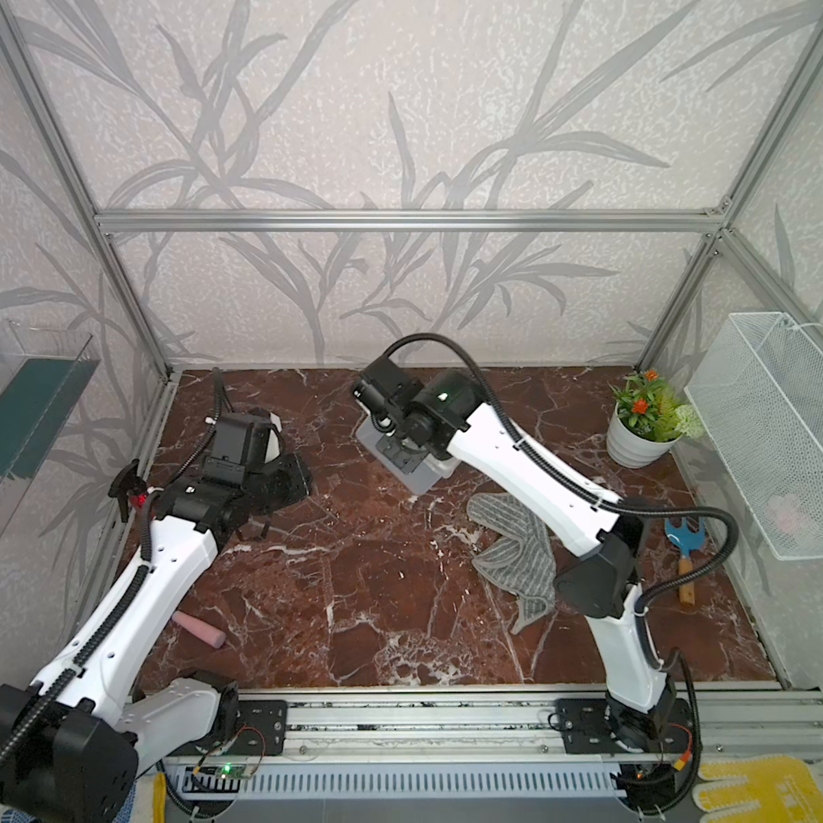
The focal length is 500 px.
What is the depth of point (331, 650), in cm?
82.2
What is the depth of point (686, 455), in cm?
111.5
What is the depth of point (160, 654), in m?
0.821
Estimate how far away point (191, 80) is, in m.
0.796
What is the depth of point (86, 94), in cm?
80.8
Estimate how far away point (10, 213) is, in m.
0.777
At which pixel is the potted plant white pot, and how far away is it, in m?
(654, 409), 0.943 m
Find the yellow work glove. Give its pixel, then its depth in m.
(772, 781), 0.706 m
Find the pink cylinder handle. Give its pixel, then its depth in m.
(202, 631), 0.827 m
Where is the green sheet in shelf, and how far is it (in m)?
(22, 432), 0.638 m
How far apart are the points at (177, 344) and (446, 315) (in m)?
0.644
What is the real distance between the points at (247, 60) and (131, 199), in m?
0.341
